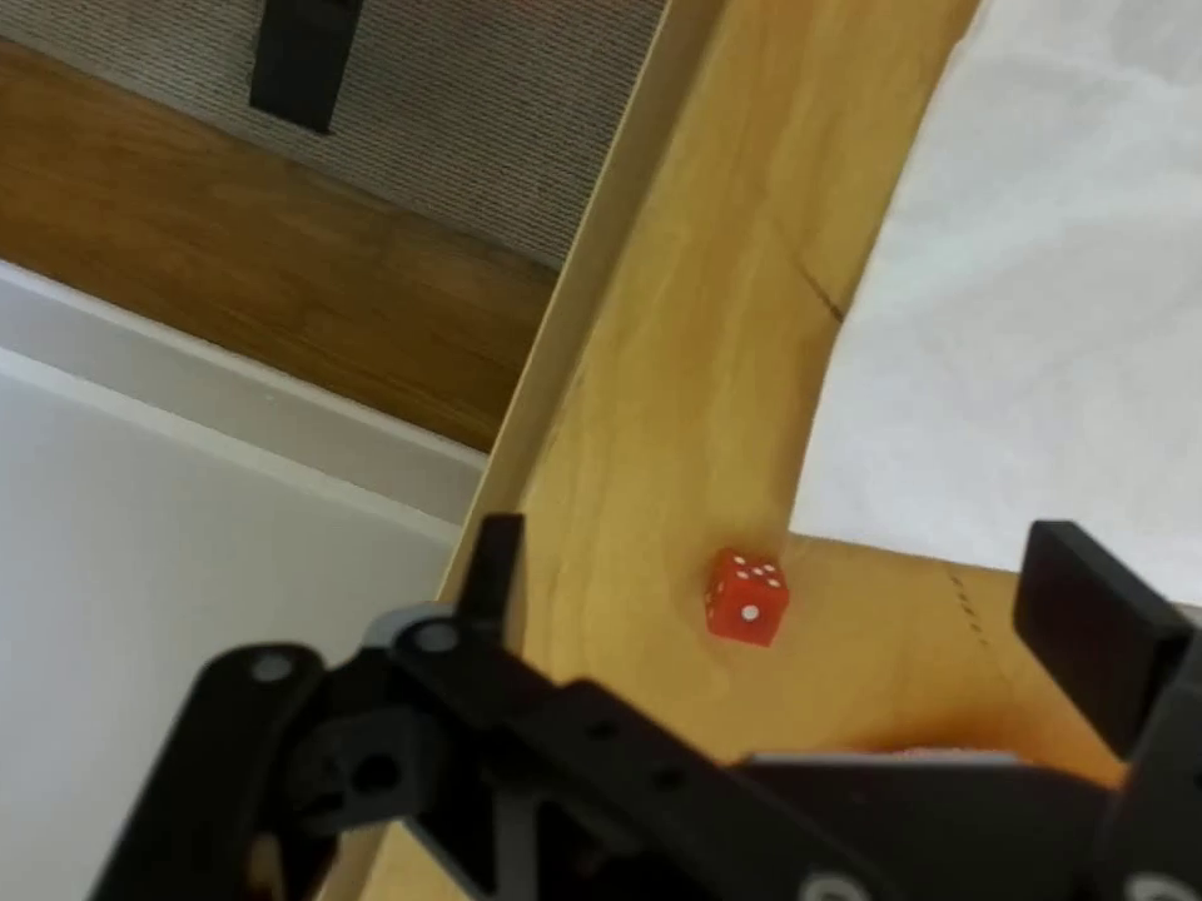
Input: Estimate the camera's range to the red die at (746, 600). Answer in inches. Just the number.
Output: 8.3
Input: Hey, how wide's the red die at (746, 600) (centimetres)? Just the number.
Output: 1.9
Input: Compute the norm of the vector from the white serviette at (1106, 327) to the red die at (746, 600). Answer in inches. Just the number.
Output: 3.8
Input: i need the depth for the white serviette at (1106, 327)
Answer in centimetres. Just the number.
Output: 19.7
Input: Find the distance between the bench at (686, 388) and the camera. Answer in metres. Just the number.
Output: 0.206
